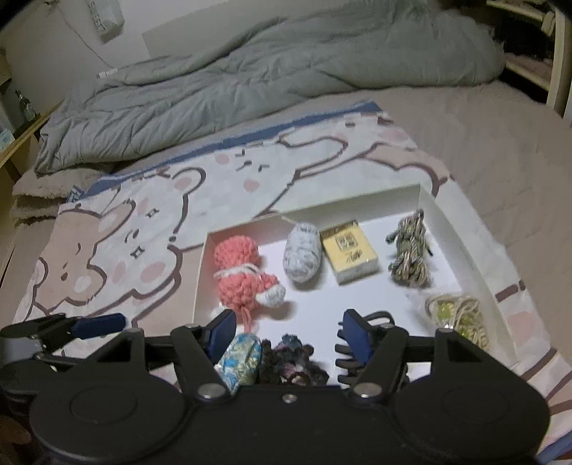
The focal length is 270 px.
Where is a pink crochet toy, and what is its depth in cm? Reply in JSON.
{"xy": [242, 275], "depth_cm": 30.1}
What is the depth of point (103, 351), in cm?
6.4
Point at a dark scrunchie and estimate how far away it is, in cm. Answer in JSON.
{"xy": [290, 361], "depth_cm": 21.9}
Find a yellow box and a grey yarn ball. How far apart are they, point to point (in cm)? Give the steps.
Yellow box: pixel (348, 251), depth ≈ 31.9 cm
Grey yarn ball: pixel (301, 251), depth ≈ 31.7 cm
Gap in the image plane ≈ 5.7 cm
Depth gap = 31.9 - 31.7 = 0.2 cm
Distance = √(gap in the image plane² + depth gap²) = √(5.7² + 0.2²) = 5.7 cm
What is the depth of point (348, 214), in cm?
36.7
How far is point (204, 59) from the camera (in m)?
0.820
